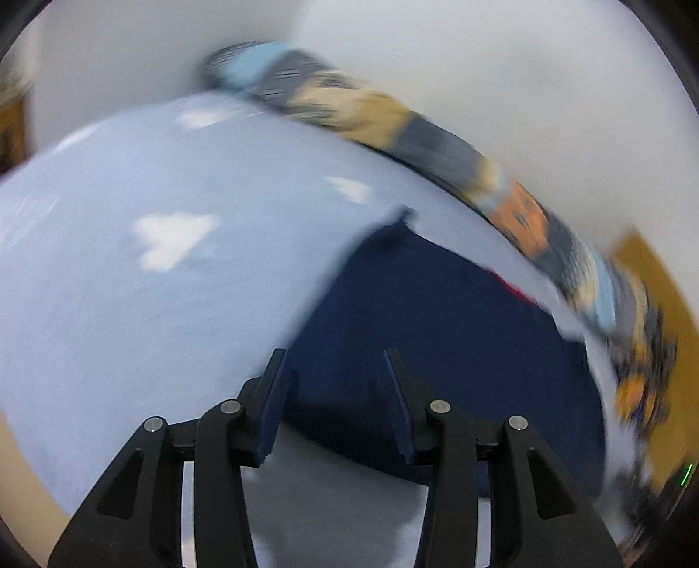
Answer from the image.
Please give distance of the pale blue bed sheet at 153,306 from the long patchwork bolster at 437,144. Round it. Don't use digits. Twenty-five inches
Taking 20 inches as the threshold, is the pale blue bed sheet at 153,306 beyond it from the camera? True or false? False
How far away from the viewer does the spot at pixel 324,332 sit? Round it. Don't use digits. Nine inches
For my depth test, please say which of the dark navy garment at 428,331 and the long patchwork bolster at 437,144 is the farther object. The long patchwork bolster
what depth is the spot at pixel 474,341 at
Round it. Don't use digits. Eleven inches
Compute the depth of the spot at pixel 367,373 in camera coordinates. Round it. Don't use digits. Eight inches
